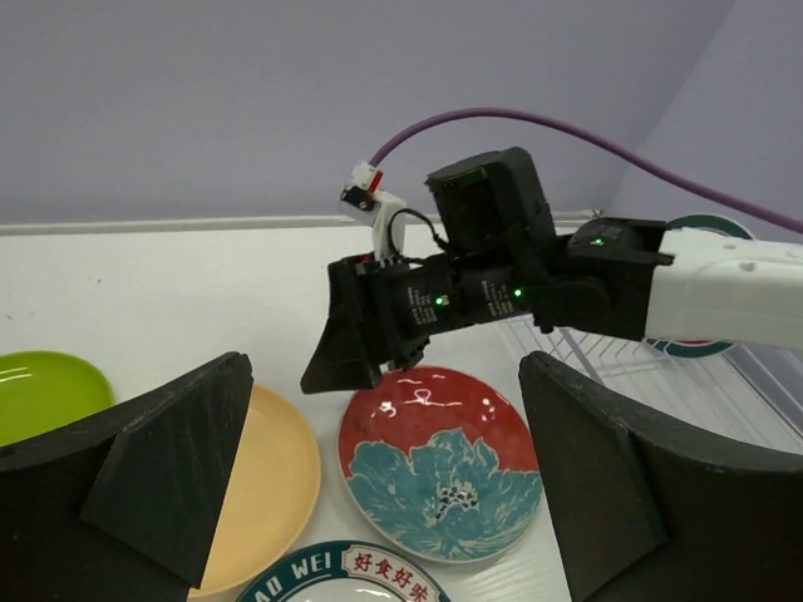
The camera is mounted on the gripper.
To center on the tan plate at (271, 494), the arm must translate left.
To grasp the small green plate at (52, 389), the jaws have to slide left.
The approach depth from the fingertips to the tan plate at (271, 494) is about six centimetres.
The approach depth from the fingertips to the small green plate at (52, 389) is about fifteen centimetres.
